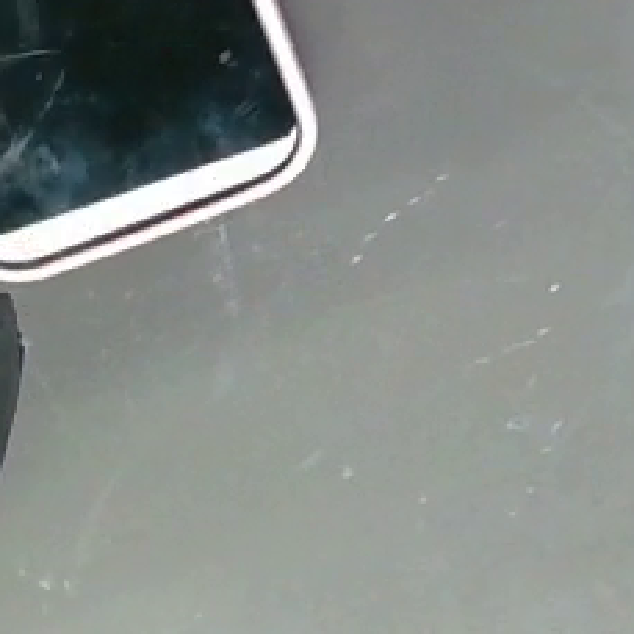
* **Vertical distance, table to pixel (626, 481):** 0 mm
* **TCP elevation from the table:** 80 mm
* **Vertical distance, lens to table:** 202 mm
